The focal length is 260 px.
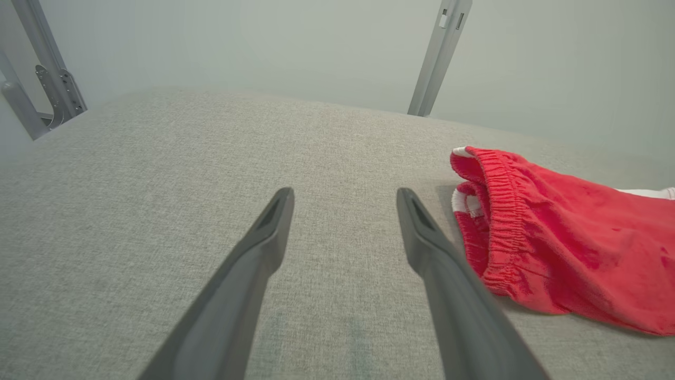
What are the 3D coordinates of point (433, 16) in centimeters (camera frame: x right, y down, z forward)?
(21.8, -37.8, 58.9)

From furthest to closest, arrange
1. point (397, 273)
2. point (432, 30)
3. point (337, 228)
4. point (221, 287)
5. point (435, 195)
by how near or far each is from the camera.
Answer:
point (432, 30) > point (435, 195) > point (337, 228) > point (397, 273) > point (221, 287)

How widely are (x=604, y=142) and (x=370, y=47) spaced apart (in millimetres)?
794

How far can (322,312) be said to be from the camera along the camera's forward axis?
0.16 meters

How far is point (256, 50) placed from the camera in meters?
0.65

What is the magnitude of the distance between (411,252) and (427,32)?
2.202 feet

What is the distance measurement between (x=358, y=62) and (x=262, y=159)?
0.50 metres

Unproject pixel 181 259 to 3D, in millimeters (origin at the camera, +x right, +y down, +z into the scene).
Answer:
(-105, 53, 170)

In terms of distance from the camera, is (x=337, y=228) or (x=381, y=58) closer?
(x=337, y=228)

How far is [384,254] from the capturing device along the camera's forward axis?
7.62 inches

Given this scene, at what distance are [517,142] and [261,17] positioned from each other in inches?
23.50

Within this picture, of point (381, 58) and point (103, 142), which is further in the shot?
point (381, 58)

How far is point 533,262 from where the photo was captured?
164 mm

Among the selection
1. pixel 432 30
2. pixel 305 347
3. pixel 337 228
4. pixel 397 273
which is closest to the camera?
pixel 305 347

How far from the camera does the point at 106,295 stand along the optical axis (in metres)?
0.15

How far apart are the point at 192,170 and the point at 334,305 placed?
6.87 inches

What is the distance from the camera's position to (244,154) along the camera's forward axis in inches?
10.34

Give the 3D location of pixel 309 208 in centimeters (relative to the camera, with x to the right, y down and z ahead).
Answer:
(-2.5, 2.4, 21.8)

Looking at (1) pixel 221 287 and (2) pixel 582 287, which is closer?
(1) pixel 221 287

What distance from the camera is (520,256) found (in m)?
0.16

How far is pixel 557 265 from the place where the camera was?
0.16 metres

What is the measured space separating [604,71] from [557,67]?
0.444ft

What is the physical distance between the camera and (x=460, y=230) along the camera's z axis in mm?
219
